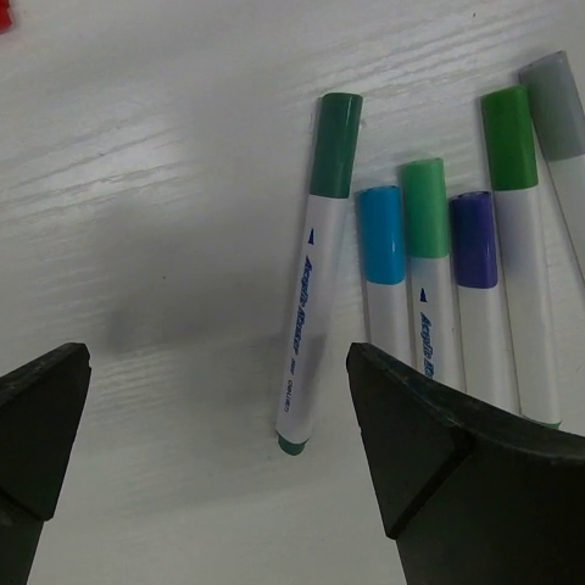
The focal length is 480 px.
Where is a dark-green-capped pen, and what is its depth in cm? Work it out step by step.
Position in the image: (311, 305)
Edge pixels: (295, 455), (341, 92)
Size in the image = √((341 - 295)² + (455 - 92)²) = 366 px
True size ≈ 12.4 cm
Depth = focal length × true size / size in the image = 480 × 12.4 / 366 = 16.3 cm
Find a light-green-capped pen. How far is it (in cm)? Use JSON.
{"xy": [430, 319], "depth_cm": 16.0}
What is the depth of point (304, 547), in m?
0.196
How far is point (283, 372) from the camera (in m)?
0.172
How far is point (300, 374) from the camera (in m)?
0.168
